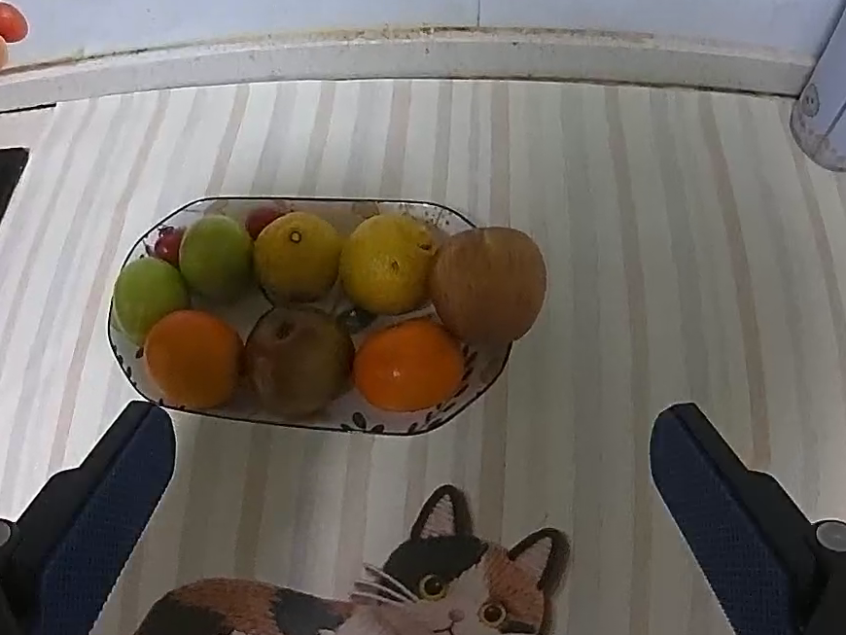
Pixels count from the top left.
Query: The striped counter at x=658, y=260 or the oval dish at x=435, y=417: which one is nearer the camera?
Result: the oval dish
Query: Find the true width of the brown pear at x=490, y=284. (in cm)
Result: 6.5 cm
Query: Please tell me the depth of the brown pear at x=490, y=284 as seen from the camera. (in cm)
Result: 31.4 cm
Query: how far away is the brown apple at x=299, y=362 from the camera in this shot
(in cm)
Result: 32.5 cm
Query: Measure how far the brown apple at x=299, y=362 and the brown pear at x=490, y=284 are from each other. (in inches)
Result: 4.5 in
